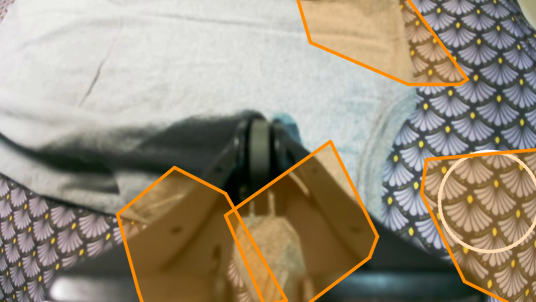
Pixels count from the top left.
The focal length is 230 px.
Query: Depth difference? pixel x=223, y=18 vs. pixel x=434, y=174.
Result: Around 0.093 m.
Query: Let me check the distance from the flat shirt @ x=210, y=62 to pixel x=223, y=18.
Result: Around 0.069 m.
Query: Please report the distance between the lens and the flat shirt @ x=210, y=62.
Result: Around 0.273 m.
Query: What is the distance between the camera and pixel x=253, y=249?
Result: Around 0.201 m.
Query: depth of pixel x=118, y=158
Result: Around 0.227 m.
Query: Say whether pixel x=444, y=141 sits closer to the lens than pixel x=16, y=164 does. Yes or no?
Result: Yes.
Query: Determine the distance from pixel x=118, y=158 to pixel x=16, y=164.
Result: Around 0.144 m.
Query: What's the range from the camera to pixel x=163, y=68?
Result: Around 0.280 m.
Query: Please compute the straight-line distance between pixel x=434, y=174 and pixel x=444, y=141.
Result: Around 0.034 m.
